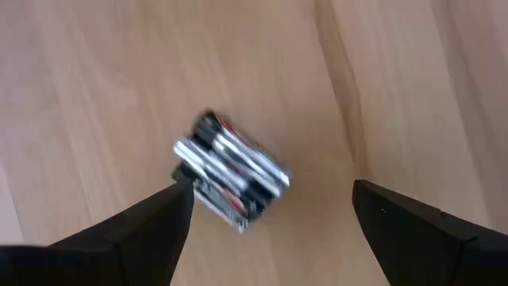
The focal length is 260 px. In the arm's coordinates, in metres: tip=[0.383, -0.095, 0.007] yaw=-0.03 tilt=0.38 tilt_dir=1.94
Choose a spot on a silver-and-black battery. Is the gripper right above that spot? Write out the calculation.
Silver-and-black battery: pixel (239, 178)
Where the gripper would land: (280, 189)
Offset right in the image ≈ -0.017 m
Offset up in the image ≈ 0.004 m
Image right, in the arm's axes = (cos(yaw), sin(yaw)) = (cos(-0.03), sin(-0.03)) = (1.000, -0.030)
Image up, in the arm's axes = (-sin(yaw), cos(yaw)) = (0.030, 1.000)
Move = offset right × image right + offset up × image up = -0.017 × (1.000, -0.030) + 0.004 × (0.030, 1.000) = (-0.017, 0.005) m
Goal = tip + move = (0.383, -0.095) + (-0.017, 0.005) = (0.366, -0.090) m
Length of the move = √((-0.017)² + 0.005²) = 0.018 m
Lined up (within 0.02 m)? 0.018 < 0.02, so yes
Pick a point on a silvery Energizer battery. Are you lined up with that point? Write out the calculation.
Silvery Energizer battery: pixel (216, 134)
Where the gripper would land: (280, 189)
Offset right in the image ≈ -0.028 m
Offset up in the image ≈ 0.024 m
Image right, in the arm's axes = (cos(yaw), sin(yaw)) = (cos(-0.03), sin(-0.03)) = (1.000, -0.030)
Image up, in the arm's axes = (-sin(yaw), cos(yaw)) = (0.030, 1.000)
Move = offset right × image right + offset up × image up = -0.028 × (1.000, -0.030) + 0.024 × (0.030, 1.000) = (-0.027, 0.025) m
Goal = tip + move = (0.383, -0.095) + (-0.027, 0.025) = (0.356, -0.070) m
Length of the move = √((-0.027)² + 0.025²) = 0.037 m
Lined up (within 0.02 m)? 0.037 ≥ 0.02, so no
